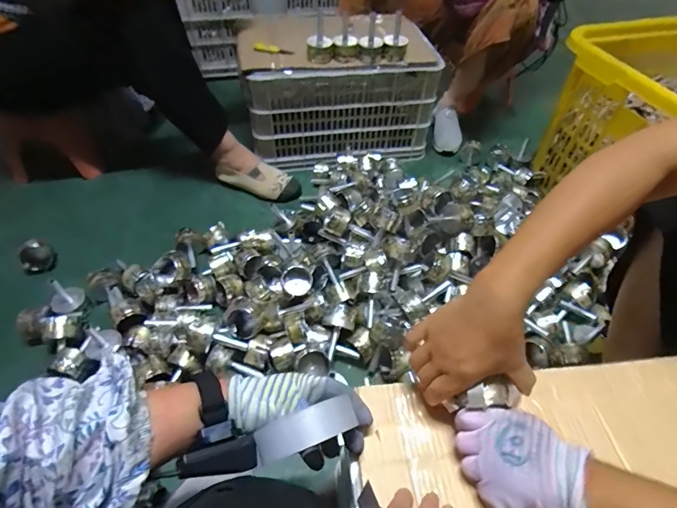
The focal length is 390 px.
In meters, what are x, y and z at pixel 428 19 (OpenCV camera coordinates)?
(0.308, -0.804, 1.327)

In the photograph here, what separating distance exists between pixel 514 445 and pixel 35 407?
406mm

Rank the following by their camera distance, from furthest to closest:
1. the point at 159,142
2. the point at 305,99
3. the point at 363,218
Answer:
the point at 159,142
the point at 305,99
the point at 363,218

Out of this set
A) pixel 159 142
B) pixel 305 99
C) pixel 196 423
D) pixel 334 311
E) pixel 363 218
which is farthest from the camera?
pixel 159 142

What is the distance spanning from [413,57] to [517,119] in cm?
64.8

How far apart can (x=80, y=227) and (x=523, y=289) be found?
1218 millimetres

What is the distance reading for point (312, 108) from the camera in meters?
1.020

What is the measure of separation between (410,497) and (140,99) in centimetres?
120.0

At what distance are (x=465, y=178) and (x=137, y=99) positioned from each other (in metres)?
0.942

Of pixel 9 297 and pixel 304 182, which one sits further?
pixel 9 297

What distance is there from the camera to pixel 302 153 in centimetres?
112.4

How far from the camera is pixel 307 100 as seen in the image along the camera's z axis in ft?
3.305

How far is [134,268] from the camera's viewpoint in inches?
32.36

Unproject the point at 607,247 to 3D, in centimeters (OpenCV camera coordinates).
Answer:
(59.7, -1.6, 85.9)

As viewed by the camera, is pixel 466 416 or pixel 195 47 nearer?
pixel 466 416

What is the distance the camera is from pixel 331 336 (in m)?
0.740

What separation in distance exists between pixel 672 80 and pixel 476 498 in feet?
4.068

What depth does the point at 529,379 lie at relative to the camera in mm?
372

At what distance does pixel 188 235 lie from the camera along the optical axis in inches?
35.34

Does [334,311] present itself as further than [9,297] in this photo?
No

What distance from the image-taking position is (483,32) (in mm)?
1001

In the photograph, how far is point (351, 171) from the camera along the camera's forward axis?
1056 mm

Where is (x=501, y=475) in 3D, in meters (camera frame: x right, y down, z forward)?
(0.147, 0.199, 0.348)
